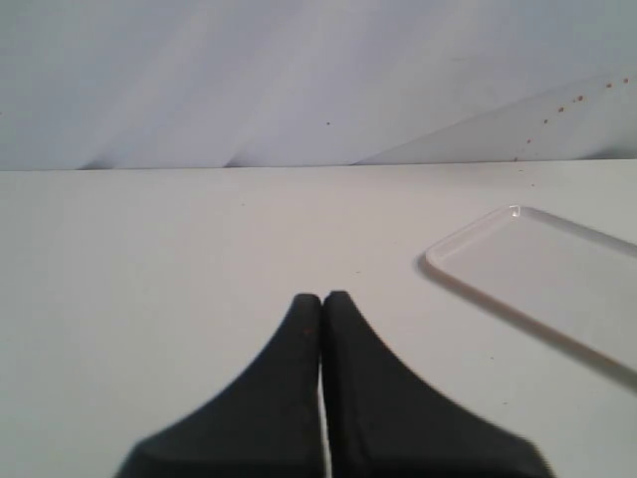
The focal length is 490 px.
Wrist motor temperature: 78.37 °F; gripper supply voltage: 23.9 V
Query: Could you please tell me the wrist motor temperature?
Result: 78.37 °F
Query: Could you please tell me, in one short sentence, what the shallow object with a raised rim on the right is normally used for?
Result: It is normally used for holding or carrying items.
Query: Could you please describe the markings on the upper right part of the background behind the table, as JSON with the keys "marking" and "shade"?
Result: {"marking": "small spots", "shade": "dark"}
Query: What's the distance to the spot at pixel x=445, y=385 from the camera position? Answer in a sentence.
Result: It's about 35.1 centimetres away.
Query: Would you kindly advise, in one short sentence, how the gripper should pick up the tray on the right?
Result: Grip it gently by its raised rim and keep it level while lifting.
